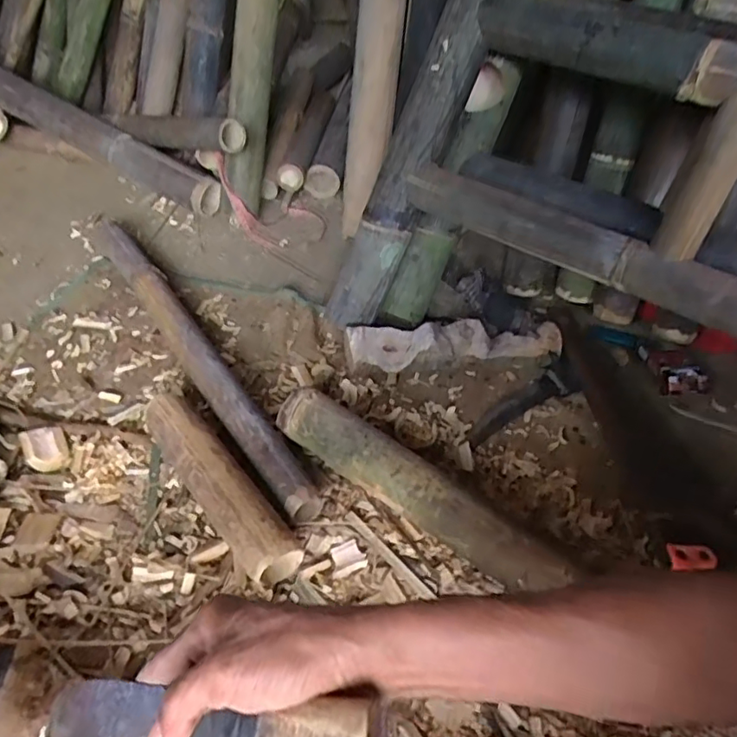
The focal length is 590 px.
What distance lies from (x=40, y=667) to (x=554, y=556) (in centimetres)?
46.5

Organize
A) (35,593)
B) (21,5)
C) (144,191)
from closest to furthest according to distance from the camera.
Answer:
(35,593)
(144,191)
(21,5)

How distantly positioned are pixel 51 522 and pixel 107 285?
1.406 ft

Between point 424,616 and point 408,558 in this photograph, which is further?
point 408,558

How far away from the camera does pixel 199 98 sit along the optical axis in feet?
3.647

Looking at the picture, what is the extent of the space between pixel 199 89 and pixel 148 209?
24.7 cm

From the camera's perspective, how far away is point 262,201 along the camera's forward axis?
1.095 meters

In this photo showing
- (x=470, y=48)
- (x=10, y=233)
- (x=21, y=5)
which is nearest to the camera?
(x=470, y=48)

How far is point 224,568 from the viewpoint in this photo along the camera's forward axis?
59.6cm

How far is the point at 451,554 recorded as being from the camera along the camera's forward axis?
2.027 ft

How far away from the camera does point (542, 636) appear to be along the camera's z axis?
32.3 centimetres

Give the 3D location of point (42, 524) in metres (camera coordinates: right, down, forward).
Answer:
(-0.336, 0.161, 0.607)

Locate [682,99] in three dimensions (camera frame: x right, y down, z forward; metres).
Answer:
(0.349, -0.300, 0.654)

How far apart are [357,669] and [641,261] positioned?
0.532 metres

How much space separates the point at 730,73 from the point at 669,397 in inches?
15.95

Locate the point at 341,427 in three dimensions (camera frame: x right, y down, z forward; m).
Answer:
(-0.030, 0.066, 0.652)

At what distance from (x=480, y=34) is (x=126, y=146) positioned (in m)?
0.667

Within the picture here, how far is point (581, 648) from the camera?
321 mm

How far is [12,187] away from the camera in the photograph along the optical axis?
1.081 metres

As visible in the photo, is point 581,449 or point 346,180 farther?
point 346,180

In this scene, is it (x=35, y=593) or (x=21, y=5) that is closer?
(x=35, y=593)

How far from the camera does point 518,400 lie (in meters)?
0.807

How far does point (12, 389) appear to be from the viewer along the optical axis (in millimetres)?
751
